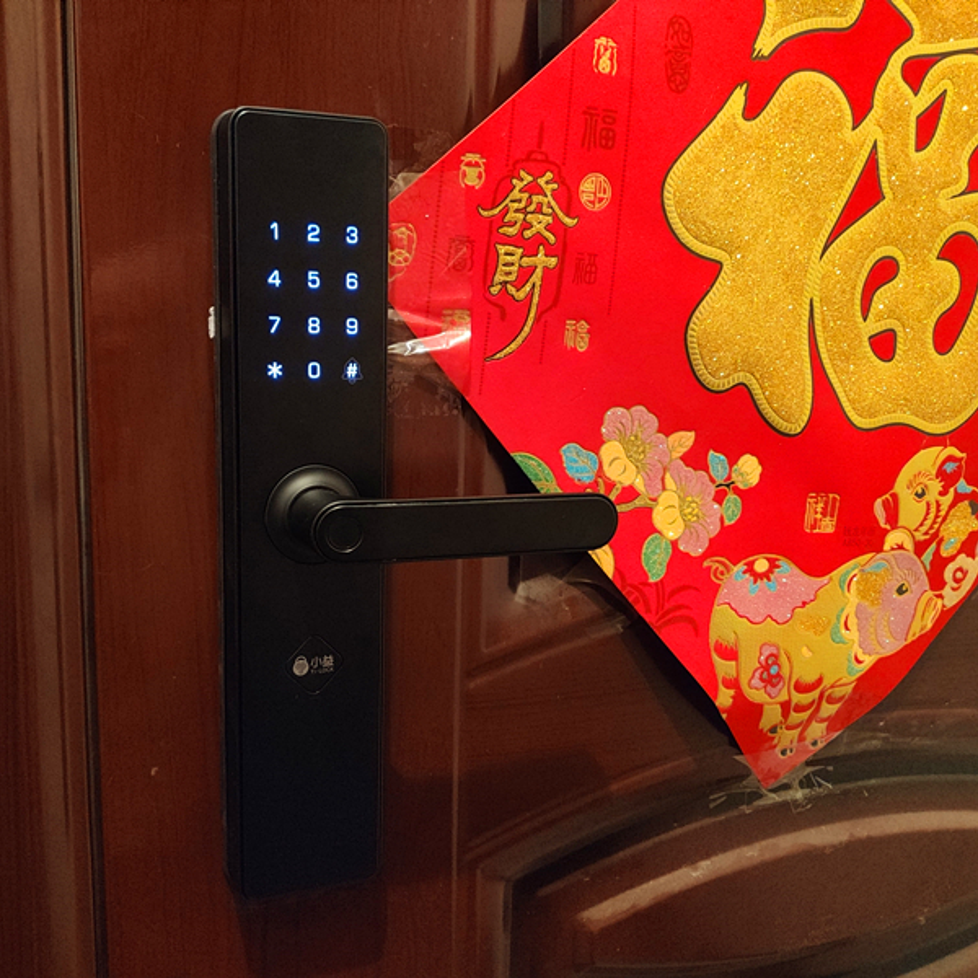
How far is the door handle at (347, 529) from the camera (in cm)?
42.8
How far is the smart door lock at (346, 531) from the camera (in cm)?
42.8
